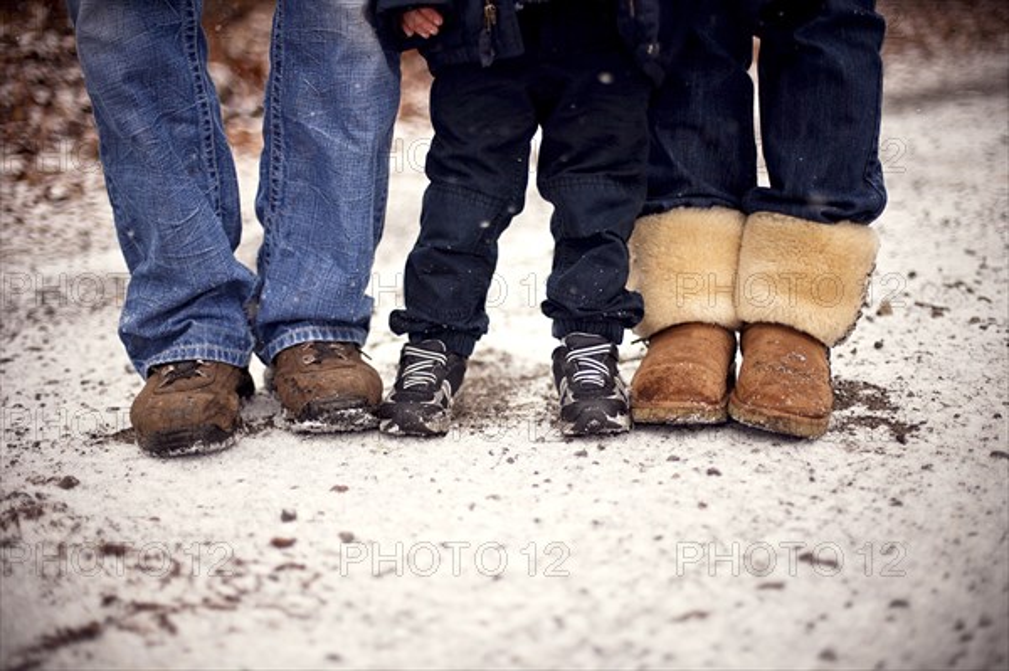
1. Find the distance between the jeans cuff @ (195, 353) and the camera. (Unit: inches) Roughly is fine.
Roughly 51 inches
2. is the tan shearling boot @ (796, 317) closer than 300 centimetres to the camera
Yes
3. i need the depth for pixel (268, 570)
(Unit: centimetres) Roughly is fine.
Roughly 107 centimetres
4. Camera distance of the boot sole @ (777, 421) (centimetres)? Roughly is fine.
Roughly 123 centimetres
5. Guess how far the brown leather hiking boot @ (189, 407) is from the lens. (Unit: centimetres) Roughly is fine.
Roughly 125 centimetres
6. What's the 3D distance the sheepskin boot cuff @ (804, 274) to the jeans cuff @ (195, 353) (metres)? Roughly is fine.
Roughly 0.62 metres
